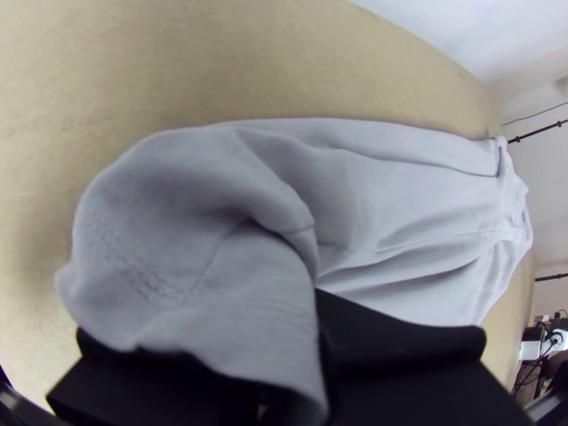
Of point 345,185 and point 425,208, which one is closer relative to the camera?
point 345,185

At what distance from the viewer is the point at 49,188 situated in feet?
0.24

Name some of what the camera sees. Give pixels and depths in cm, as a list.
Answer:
- t-shirt [394,196]: 16.8 cm

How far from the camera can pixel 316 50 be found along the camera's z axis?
16.0 centimetres

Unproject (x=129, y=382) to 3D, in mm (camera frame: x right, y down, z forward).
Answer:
(-26, 29, 34)

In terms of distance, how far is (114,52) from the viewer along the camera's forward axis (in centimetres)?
9.2

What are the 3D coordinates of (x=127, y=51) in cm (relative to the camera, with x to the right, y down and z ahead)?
(-7.3, -7.6, 9.6)

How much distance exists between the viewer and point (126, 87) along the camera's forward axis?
9.4 centimetres

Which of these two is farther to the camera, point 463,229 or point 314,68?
point 463,229

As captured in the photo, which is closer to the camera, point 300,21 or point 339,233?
point 339,233

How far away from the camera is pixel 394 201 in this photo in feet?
0.55

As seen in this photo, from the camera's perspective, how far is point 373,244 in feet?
0.48

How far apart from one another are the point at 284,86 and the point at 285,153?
4.4cm

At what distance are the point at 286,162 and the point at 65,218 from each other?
98mm

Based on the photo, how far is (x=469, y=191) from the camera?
23.5cm

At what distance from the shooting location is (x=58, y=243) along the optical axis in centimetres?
7.4

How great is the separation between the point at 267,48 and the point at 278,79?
23mm

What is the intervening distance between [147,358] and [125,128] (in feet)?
0.30
